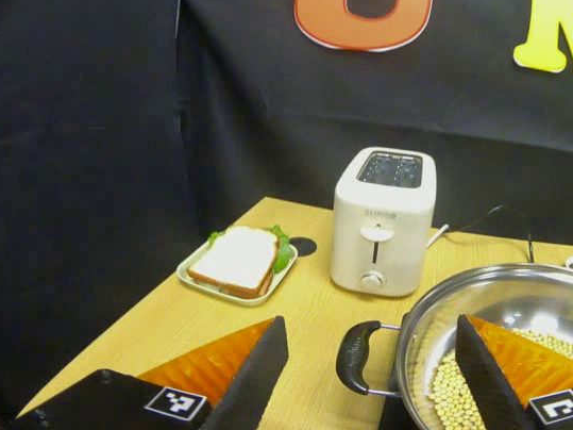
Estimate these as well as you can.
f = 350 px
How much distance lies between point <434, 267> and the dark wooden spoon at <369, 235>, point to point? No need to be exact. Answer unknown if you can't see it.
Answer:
unknown
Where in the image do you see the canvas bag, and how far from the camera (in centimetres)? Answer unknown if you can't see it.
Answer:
unknown
Point to a steel pot. Answer unknown if you can't see it.
Answer:
<545, 324>
what depth is point <462, 77> at
No need to be exact.
Answer:
52 cm
